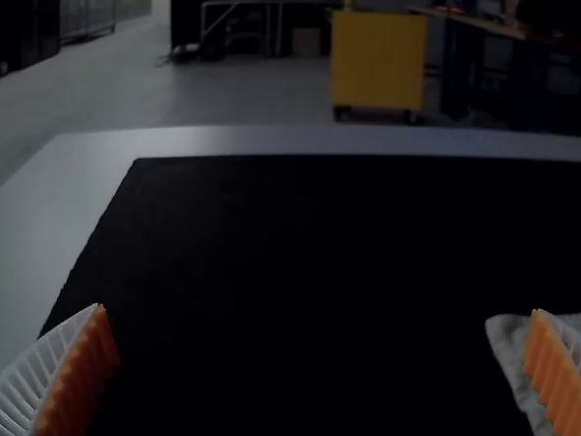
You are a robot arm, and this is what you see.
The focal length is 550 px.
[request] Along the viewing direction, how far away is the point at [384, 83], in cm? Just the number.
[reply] 381.0
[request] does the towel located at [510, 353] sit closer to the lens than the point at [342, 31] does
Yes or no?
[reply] Yes.
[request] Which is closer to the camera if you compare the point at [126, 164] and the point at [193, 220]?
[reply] point at [193, 220]
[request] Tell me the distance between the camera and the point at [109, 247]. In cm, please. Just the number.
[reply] 60.1
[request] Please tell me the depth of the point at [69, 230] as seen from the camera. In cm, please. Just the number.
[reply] 64.2
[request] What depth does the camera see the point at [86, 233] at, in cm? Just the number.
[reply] 63.1
